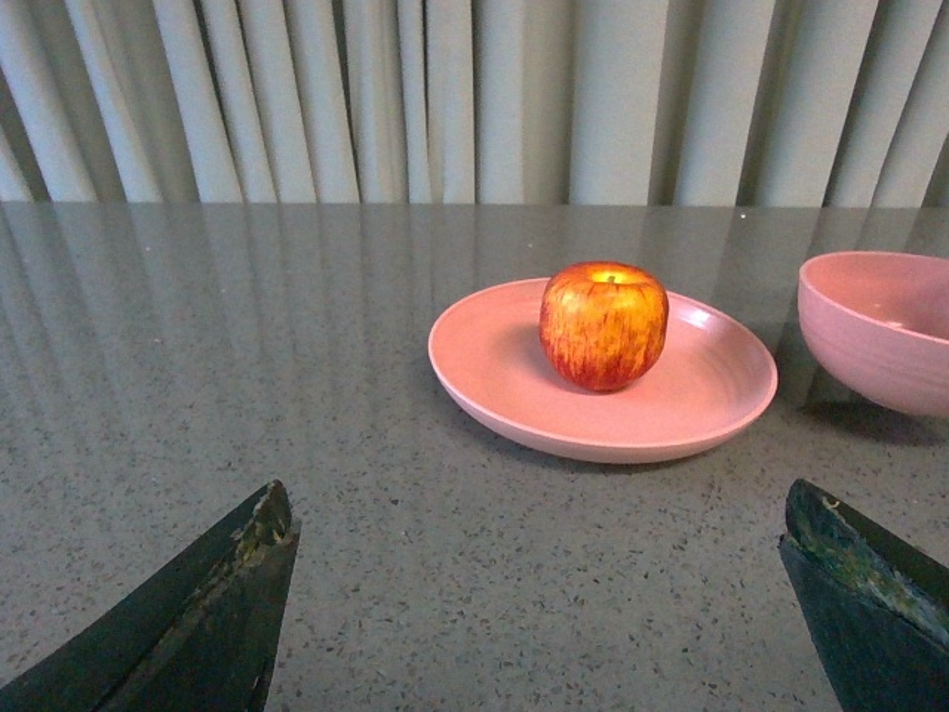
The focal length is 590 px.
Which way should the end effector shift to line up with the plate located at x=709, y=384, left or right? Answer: right
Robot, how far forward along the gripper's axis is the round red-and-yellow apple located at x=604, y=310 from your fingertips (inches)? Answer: 7.4 in
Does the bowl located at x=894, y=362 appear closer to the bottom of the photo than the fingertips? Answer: no
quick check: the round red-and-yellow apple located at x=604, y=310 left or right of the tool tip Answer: right
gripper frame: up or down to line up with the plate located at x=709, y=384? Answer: down
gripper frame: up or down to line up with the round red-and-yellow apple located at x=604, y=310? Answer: down
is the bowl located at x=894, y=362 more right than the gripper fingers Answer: yes
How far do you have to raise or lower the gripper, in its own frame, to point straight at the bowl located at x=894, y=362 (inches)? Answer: 2.2 in down
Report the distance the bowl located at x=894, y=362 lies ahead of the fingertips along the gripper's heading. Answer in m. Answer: 0.143 m
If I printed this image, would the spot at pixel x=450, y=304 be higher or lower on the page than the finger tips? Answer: higher
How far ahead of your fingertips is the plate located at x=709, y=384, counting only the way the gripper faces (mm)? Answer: 203 mm
